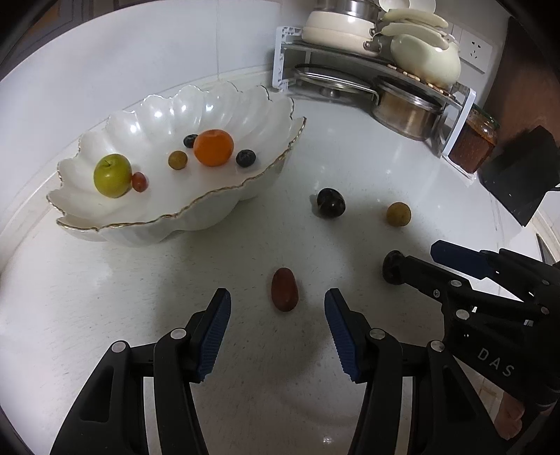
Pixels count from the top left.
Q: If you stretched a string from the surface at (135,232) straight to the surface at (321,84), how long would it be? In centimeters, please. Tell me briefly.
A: Somewhere around 42.0 centimetres.
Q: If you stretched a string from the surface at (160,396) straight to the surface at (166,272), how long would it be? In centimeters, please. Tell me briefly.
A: Somewhere around 13.4 centimetres.
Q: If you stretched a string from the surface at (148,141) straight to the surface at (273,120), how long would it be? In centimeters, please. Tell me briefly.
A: Somewhere around 18.3 centimetres.
